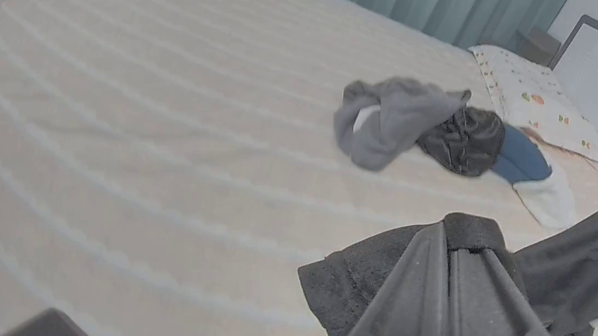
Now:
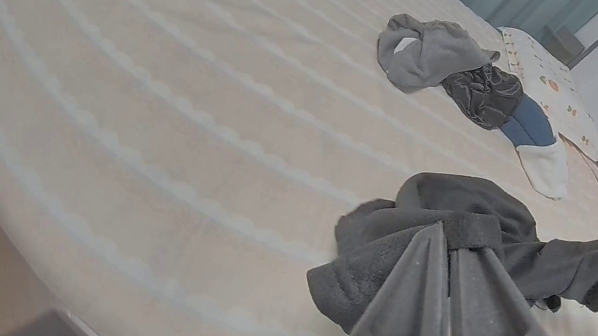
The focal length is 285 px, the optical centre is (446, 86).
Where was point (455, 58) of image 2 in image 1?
[420, 118]
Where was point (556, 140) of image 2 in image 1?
[552, 169]
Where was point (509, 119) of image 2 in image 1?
[498, 159]
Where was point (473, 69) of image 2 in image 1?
[444, 120]
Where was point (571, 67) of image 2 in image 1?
[552, 67]
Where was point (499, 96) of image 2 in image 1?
[479, 141]
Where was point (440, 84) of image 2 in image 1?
[414, 145]
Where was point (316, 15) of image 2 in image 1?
[261, 114]
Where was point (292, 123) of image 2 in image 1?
[254, 257]
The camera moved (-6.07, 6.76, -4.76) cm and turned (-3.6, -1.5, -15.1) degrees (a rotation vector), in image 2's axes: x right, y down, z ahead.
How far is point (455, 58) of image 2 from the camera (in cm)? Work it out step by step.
Same point in image 1: (420, 118)
Lens distortion: small
Without the rotation = (420, 118) rotated by (3.6, 1.5, 15.1) degrees = (422, 93)
Disparity in y = 93 - 58 = 35 px
Pixels from centre = 93 - 86 = 7 px
Depth = (focal length * move down - pixels from centre * move ahead) / disparity = (285 * 6.76 - 7 * (-4.76)) / 35 = (1926.6 - (-33.32)) / 35 = 1959.92 / 35 = 56.0 cm
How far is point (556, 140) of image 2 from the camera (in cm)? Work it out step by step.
Same point in image 1: (552, 169)
Lens distortion: too large to triangulate
Estimated depth: about 60.2 cm
